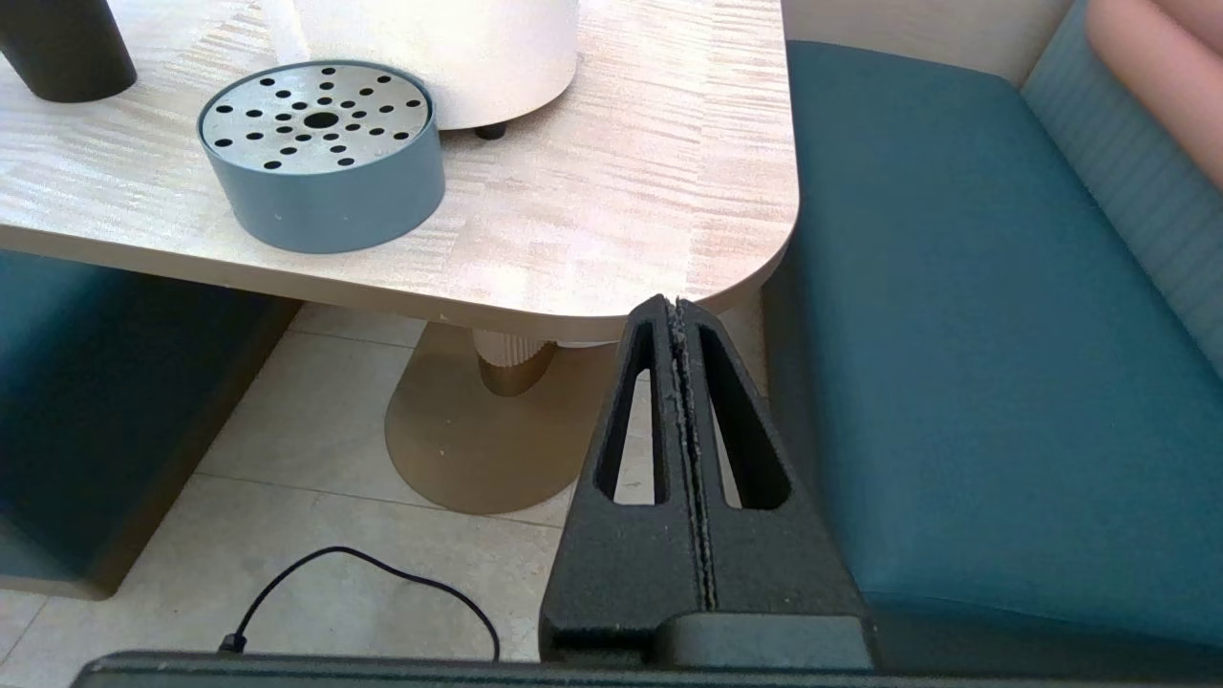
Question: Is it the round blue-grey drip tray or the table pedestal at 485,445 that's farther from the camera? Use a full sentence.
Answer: Comparing how far the round blue-grey drip tray and the table pedestal at 485,445 are from the camera, the farther is the table pedestal.

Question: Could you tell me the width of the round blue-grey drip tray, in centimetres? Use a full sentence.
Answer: From the image, the width of the round blue-grey drip tray is estimated at 11.1 cm.

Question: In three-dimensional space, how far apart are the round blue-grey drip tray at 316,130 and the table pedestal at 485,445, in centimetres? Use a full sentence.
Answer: A straight line from the round blue-grey drip tray at 316,130 to the table pedestal at 485,445 would be 83.5 cm long.

